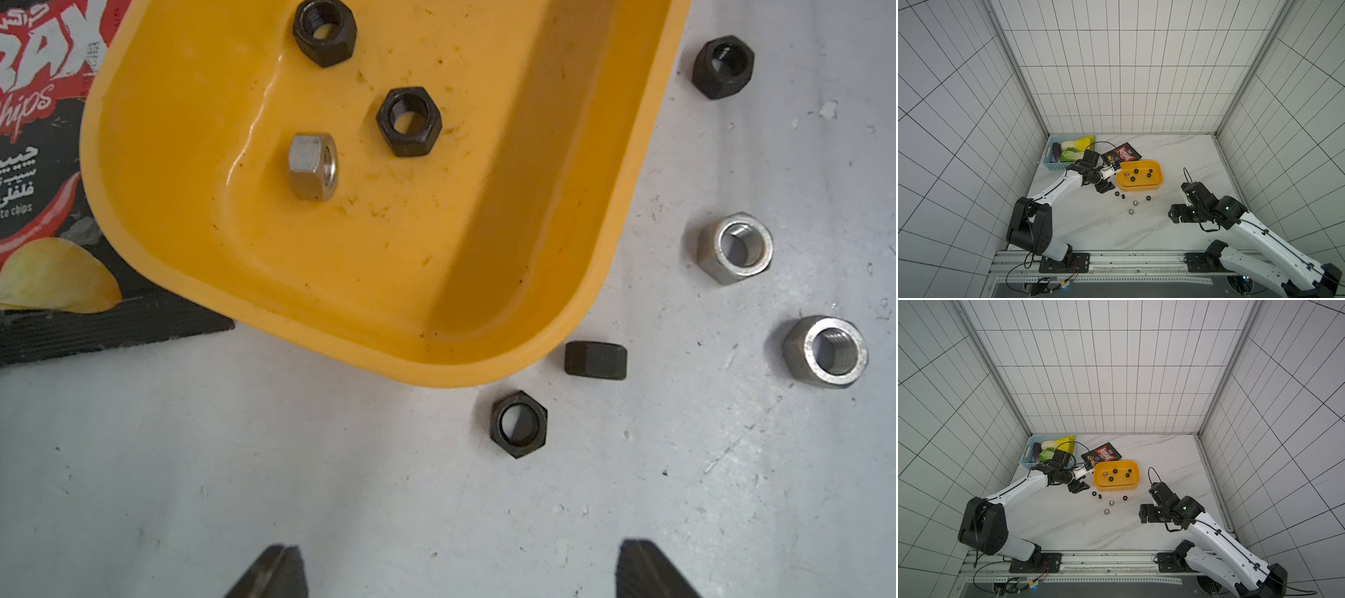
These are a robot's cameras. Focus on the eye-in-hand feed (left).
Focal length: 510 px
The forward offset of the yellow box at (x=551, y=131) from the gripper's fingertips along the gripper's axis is 0.150 meters.
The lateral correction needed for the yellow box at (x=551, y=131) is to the right.
